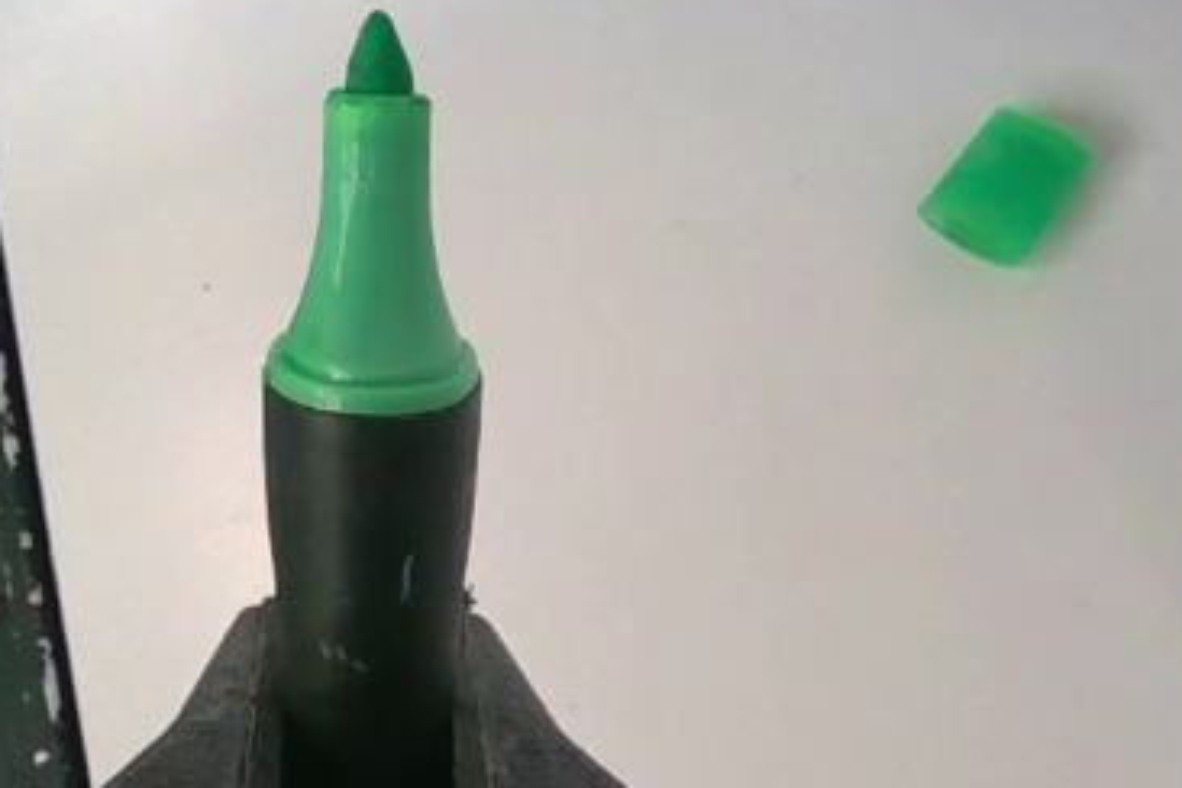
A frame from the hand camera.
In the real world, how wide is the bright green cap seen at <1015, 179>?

2.6 cm.

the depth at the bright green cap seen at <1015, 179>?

31.5 cm.

